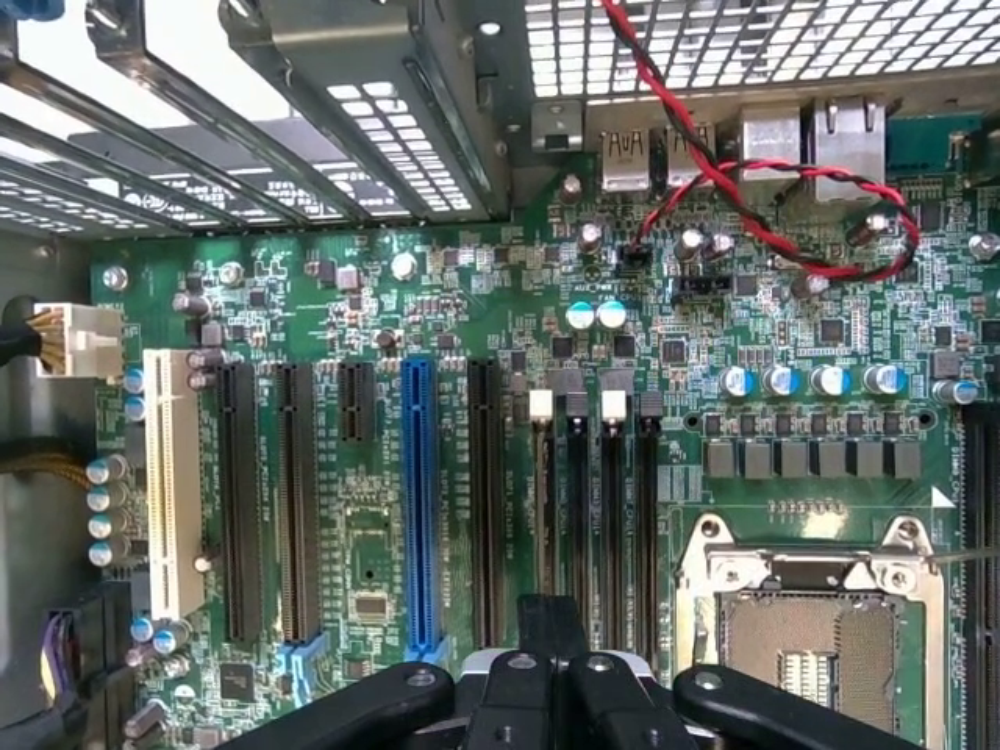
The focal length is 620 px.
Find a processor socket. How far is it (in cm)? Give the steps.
Position in the image: (803, 617)
Edges: (675, 630), (945, 633)
Size in the image = √((945 − 675)² + (633 − 630)²) = 270 px
Real size ≈ 7.8 cm
Depth = focal length × real size ÷ size in the image = 620 × 7.8 ÷ 270 = 17.9 cm
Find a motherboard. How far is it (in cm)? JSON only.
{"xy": [372, 436], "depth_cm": 19.6}
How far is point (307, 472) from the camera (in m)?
0.199
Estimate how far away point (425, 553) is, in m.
0.190
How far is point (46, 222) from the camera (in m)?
0.184
